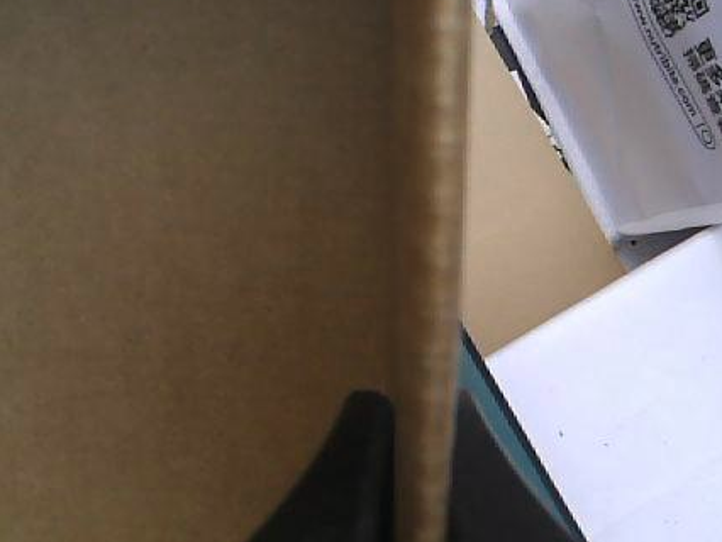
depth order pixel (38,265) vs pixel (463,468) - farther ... pixel (38,265)
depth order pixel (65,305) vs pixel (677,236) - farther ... pixel (677,236)
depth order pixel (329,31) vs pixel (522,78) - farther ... pixel (522,78)
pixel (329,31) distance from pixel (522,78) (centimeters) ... 24.3
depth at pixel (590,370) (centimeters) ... 32.2
